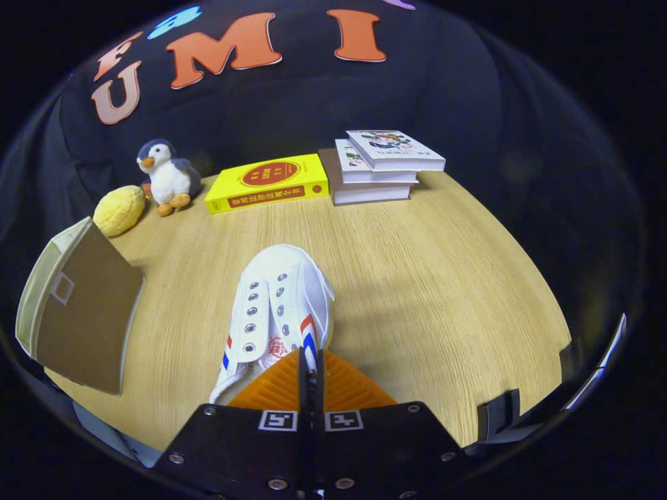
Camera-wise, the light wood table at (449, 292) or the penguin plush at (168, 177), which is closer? the light wood table
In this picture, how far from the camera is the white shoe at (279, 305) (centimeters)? 16.1 cm
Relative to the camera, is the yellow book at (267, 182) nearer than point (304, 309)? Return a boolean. false
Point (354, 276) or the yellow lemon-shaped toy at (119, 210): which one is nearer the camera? point (354, 276)
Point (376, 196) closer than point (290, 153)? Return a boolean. true
